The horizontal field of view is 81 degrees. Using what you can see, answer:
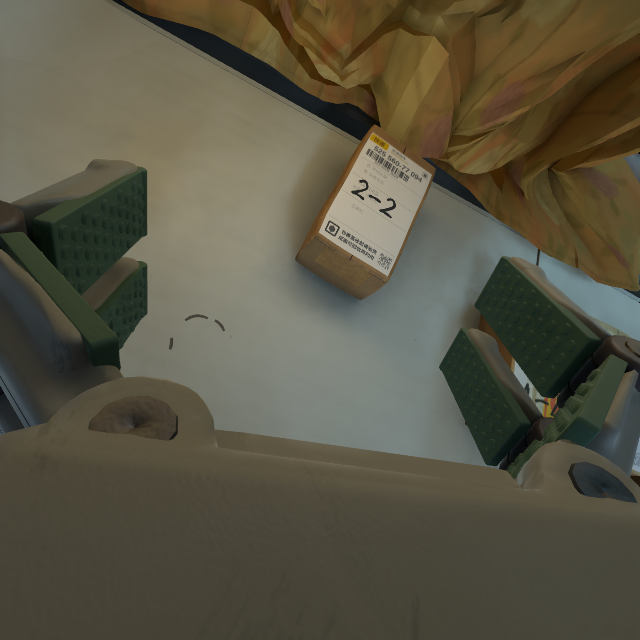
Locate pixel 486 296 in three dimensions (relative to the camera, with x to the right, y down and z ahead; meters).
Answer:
(0.057, -0.008, 0.128)

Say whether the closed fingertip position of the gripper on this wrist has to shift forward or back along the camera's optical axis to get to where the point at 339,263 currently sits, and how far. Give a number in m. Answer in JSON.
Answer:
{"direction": "forward", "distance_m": 0.196}

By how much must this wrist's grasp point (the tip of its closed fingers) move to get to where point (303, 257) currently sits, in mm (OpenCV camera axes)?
(-15, -45, 214)

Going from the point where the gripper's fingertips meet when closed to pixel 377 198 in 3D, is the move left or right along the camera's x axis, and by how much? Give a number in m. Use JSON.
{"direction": "right", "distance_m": 0.053}

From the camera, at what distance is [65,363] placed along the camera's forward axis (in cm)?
4.7

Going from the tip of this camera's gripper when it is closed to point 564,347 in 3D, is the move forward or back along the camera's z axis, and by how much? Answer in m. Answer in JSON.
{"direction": "back", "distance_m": 0.035}

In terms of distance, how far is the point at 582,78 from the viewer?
42.2 cm

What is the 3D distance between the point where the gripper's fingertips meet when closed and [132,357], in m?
0.223

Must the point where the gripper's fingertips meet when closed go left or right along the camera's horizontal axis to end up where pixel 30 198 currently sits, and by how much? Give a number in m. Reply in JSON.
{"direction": "left", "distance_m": 0.057}

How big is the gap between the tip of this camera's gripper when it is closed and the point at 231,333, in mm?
209

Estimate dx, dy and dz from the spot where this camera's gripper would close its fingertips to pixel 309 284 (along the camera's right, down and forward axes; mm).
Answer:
(-10, -22, 230)

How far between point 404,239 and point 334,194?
7.5 cm

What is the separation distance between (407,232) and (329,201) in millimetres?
77

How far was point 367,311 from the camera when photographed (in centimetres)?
37.2

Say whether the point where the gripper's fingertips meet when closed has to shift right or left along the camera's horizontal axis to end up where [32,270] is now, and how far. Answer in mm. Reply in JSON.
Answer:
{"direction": "left", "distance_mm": 42}

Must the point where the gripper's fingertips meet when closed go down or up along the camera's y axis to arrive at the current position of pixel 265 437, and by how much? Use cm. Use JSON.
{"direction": "down", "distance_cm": 2.7}

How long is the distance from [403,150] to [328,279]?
0.147 metres

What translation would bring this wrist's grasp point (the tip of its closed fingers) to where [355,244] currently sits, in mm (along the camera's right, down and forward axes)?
(31, -52, 190)

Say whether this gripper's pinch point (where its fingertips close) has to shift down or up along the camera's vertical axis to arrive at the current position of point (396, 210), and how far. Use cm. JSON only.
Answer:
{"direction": "up", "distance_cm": 8.8}

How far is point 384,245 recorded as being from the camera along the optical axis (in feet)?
1.078
